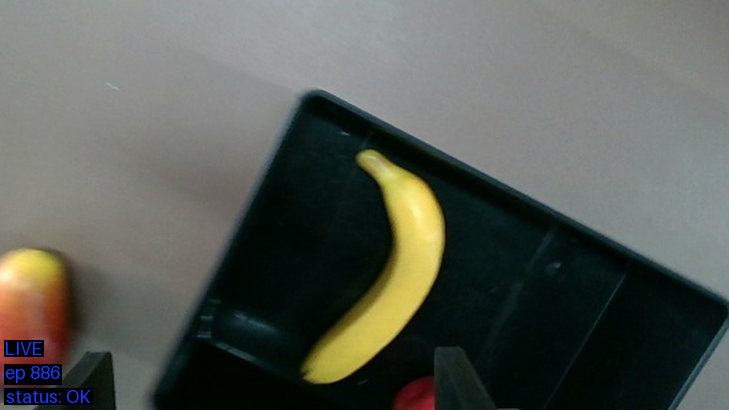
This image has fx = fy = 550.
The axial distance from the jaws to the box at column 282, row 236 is 27.9 cm.
